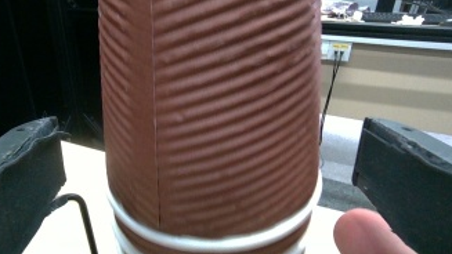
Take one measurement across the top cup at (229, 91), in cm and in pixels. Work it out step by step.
Physical span ≈ 6.5 cm
Endpoints: (102, 91), (317, 91)
Apparent span = 317 - 102 = 215 px
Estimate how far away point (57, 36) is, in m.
1.26
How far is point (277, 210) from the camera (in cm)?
9.1
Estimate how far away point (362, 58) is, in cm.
125.5
